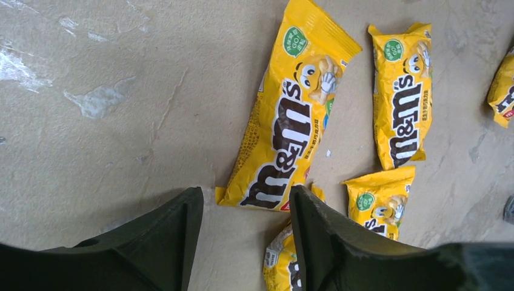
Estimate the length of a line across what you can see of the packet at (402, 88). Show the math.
True span ≈ 10.7 cm
Opposite edges: (400, 34), (405, 162)
Span in the image = √((405 - 400)² + (162 - 34)²) = 128 px
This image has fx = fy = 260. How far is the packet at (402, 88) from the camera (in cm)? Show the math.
Depth = focal length · true span / span in the image = 260 · 10.7 / 128 = 21.7 cm
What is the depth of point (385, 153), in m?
0.225
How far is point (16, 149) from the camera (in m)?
0.111
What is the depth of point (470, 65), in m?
0.287
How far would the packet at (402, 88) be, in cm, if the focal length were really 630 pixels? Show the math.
Depth = focal length · true span / span in the image = 630 · 10.7 / 128 = 52.7 cm
